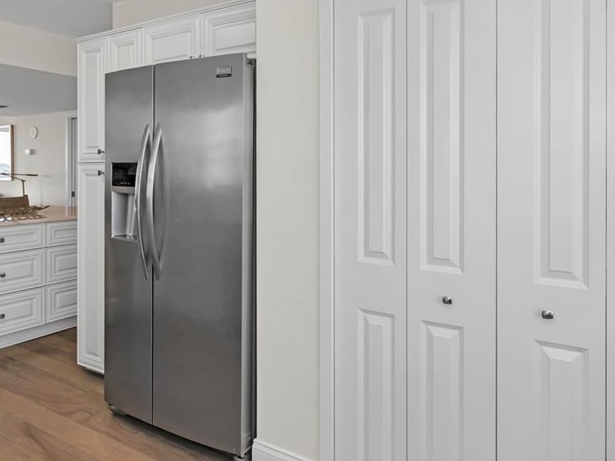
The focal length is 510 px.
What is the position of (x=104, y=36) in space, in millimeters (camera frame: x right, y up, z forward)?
(-1306, 1261, 3246)

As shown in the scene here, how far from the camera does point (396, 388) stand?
201 cm

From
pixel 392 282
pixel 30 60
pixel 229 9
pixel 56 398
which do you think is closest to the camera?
pixel 392 282

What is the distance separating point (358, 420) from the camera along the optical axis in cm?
211

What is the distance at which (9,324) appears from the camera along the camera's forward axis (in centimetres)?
411

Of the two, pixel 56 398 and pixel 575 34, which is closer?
pixel 575 34

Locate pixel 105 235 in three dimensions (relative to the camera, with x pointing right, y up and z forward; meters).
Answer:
(-1.13, -0.01, 2.94)

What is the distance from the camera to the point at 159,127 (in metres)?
2.53

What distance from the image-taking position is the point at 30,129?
7685mm

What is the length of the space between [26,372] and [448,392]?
2.98 metres

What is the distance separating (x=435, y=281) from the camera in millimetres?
1887

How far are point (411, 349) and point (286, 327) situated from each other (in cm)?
59

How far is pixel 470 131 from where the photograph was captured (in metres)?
1.75

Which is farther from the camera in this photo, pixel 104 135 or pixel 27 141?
pixel 27 141

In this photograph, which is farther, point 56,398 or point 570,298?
point 56,398

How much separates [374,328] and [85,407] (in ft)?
6.46

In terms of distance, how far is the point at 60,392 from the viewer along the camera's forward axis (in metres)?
3.32

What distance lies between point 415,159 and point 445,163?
0.12 m

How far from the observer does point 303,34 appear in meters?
2.14

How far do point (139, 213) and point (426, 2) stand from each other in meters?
1.66

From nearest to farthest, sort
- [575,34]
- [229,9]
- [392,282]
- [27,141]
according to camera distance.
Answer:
1. [575,34]
2. [392,282]
3. [229,9]
4. [27,141]

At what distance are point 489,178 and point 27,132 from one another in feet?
25.7

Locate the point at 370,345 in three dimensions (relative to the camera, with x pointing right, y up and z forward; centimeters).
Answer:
(25, -44, 207)
